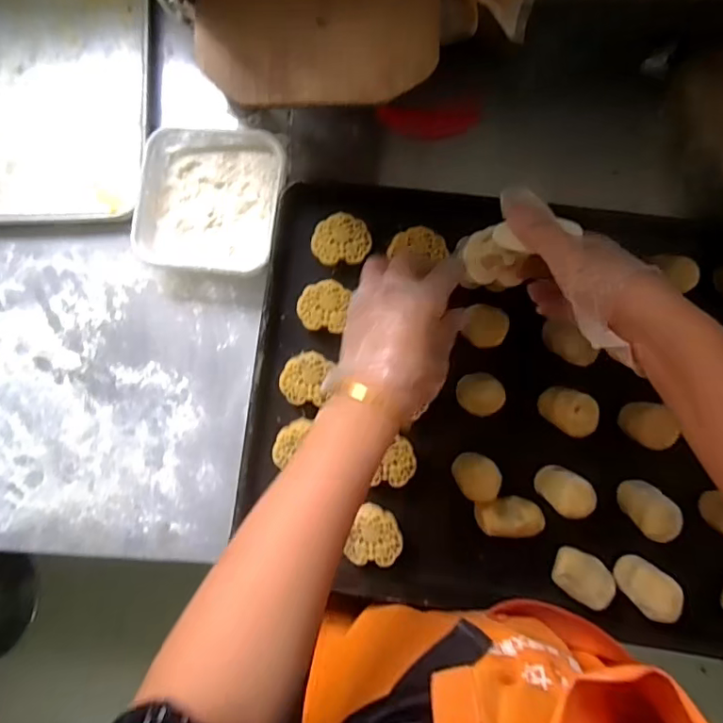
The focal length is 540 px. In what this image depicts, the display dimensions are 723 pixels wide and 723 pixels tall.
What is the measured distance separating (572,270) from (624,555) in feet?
1.058

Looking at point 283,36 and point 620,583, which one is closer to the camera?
point 283,36

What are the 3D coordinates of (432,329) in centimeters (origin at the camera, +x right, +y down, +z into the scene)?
(5.2, -2.7, 42.7)

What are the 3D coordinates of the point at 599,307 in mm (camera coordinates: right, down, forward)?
(166, -41, 404)

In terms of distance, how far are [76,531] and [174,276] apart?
315mm

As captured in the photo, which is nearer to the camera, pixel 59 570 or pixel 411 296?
pixel 411 296

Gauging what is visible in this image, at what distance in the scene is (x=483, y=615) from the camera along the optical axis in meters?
0.517

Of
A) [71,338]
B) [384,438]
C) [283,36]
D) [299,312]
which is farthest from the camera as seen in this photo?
[71,338]

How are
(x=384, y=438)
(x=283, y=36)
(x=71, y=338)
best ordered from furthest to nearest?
(x=71, y=338)
(x=384, y=438)
(x=283, y=36)

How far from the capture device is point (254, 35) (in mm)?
292

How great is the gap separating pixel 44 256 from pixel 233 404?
0.961 ft

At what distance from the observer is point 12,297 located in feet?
1.990

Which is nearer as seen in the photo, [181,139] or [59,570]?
[181,139]

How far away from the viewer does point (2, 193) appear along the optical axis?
60.1 centimetres

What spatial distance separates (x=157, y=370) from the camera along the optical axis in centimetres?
61.8

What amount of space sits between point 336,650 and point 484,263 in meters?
0.391

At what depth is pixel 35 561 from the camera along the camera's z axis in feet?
4.730

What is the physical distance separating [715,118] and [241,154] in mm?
499

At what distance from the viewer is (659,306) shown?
38.6 centimetres

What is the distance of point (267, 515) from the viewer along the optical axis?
37.5cm

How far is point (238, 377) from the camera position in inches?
24.45

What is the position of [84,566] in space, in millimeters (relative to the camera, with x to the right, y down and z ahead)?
(-779, 563, 1515)

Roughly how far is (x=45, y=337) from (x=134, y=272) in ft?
0.431
